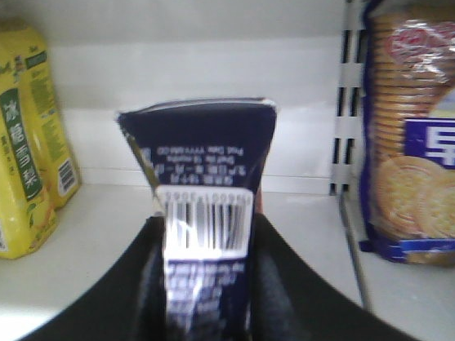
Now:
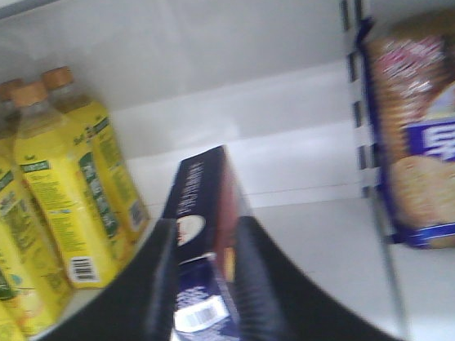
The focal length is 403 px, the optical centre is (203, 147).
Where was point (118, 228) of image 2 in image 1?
[41, 189]
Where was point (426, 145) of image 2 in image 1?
[427, 145]
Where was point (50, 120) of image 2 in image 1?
out of view
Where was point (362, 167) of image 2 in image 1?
[333, 161]
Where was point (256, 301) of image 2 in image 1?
on the gripper
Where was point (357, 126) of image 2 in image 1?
[338, 114]
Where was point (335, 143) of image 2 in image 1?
[310, 129]
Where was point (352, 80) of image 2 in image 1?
[343, 61]
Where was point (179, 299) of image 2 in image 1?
hidden
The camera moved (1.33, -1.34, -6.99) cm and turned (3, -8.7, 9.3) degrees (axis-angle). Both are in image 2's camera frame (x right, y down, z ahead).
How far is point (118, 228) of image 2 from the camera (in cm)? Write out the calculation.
In image 1: (41, 189)
Lens distortion: small
Corrected for the turn = (41, 189) rotated by (-3, 8.7, -9.3) degrees = (117, 228)
Parallax in x = 117 - 118 = -1 px, too small to triangulate
Estimated depth: about 43.9 cm
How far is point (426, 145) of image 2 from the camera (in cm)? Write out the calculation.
In image 1: (427, 145)
Lens distortion: small
Corrected for the turn = (427, 145) rotated by (-3, 8.7, -9.3) degrees = (513, 122)
Parallax in x = 513 - 426 = 87 px
Pixels from centre = 513 - 203 = 310 px
Depth = (focal length * move right - pixels from centre * move ahead) / parallax = (403 * 1.33 - 310 * (-6.99)) / 87 = (535.99 - (-2166.9)) / 87 = 2702.89 / 87 = 31.1 cm
